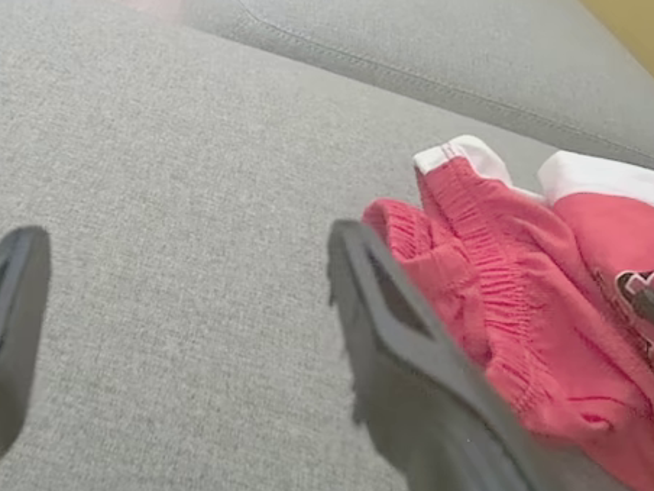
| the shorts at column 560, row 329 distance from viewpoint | 27.5 centimeters |
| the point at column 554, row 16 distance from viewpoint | 89.8 centimeters |
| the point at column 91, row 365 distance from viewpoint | 22.7 centimeters |
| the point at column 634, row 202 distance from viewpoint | 30.3 centimeters |
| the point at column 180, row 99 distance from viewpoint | 37.3 centimeters |
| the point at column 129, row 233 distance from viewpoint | 27.7 centimeters |
